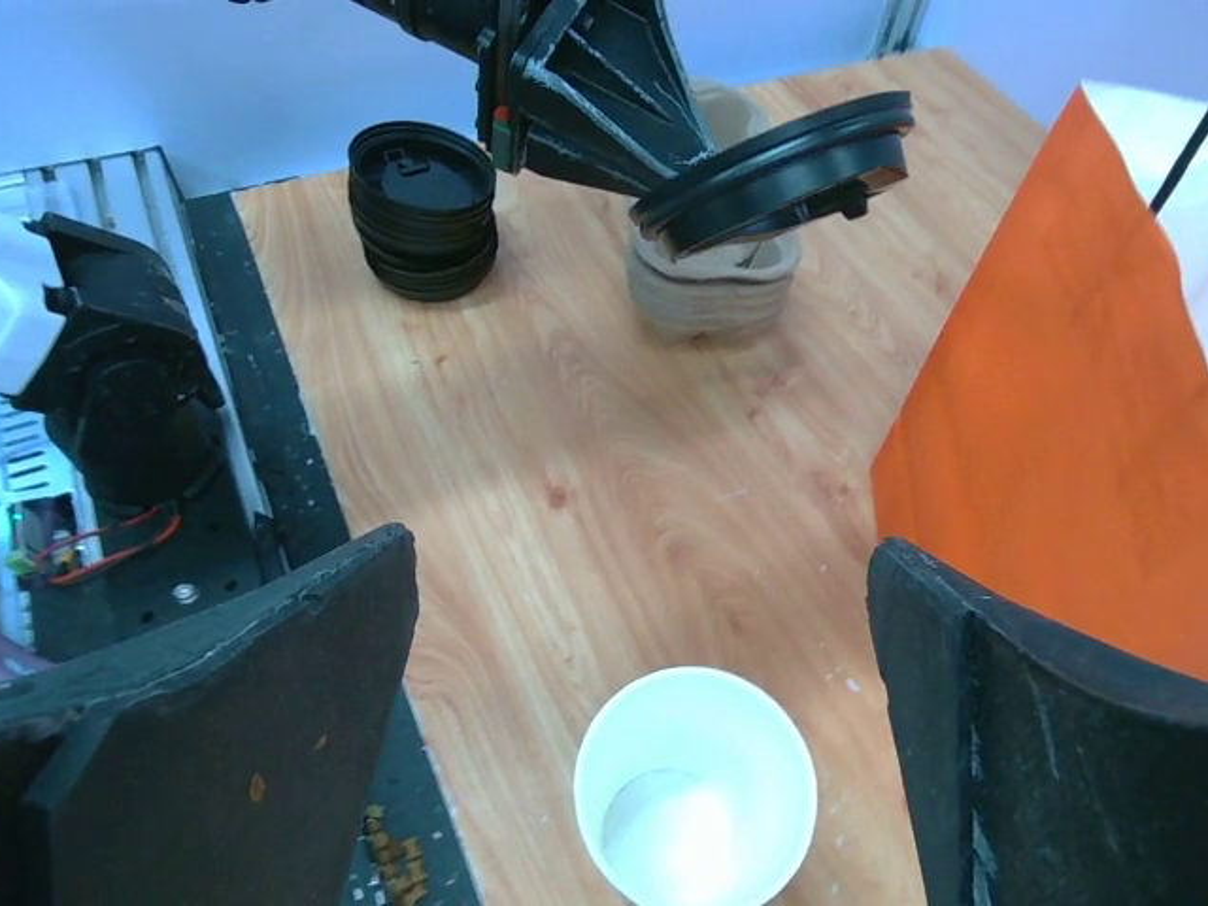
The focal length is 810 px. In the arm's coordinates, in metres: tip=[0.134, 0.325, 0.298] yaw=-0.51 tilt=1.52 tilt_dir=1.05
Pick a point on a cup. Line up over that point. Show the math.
Cup: pixel (695, 784)
Spot straight below the gripper: (599, 848)
Offset right in the picture ≈ 0.046 m
Offset up in the picture ≈ 0.031 m
Picture right, in the arm's axes = (cos(yaw), sin(yaw)) = (cos(-0.51), sin(-0.51)) = (0.873, -0.488)
Picture up, in the arm's axes = (-sin(yaw), cos(yaw)) = (0.488, 0.873)
Move = offset right * picture right + offset up * picture up = 0.046 * (0.873, -0.488) + 0.031 * (0.488, 0.873) = (0.055, 0.005) m
New position = tip + move = (0.134, 0.325) + (0.055, 0.005) = (0.189, 0.330) m
Distance to move = sqrt(0.055^2 + 0.005^2) = 0.055 m
Lined up before the move (within 0.02 m)? 0.055 >= 0.02, so no
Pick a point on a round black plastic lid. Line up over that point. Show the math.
Round black plastic lid: pixel (806, 170)
Spot straight below the gripper: (599, 848)
Offset right in the picture ≈ 0.041 m
Offset up in the picture ≈ 0.115 m
Picture right, in the arm's axes = (cos(yaw), sin(yaw)) = (cos(-0.51), sin(-0.51)) = (0.873, -0.488)
Picture up, in the arm's axes = (-sin(yaw), cos(yaw)) = (0.488, 0.873)
Move = offset right * picture right + offset up * picture up = 0.041 * (0.873, -0.488) + 0.115 * (0.488, 0.873) = (0.092, 0.080) m
New position = tip + move = (0.134, 0.325) + (0.092, 0.080) = (0.226, 0.405) m
Distance to move = sqrt(0.092^2 + 0.080^2) = 0.122 m
Lined up before the move (within 0.02 m)? 0.122 >= 0.02, so no
